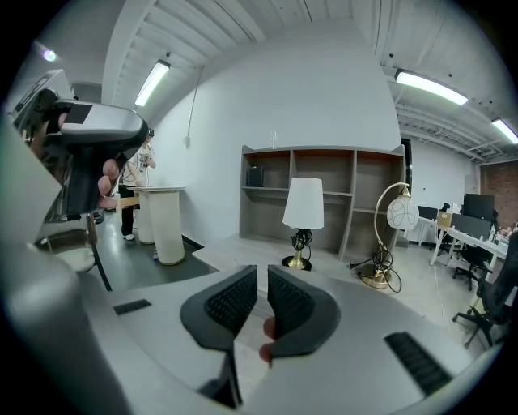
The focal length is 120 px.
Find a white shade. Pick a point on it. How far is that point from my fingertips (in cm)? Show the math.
Where the fingertips would meet: pixel (253, 264), depth ≈ 10.7 cm
White shade: pixel (304, 205), depth ≈ 37.9 cm
Forward = object depth − fingertip depth = 37.9 − 10.7 = 27.2 cm
Right of the fingertips ≈ 14.6 cm
Down from the fingertips ≈ -5.6 cm
Total distance = √(forward² + right² + down²) = √(27.2² + 14.6² + (-5.6)²) = 31.4 cm
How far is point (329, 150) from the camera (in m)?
0.497
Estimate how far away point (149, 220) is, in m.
1.197
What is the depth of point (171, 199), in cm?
95.5
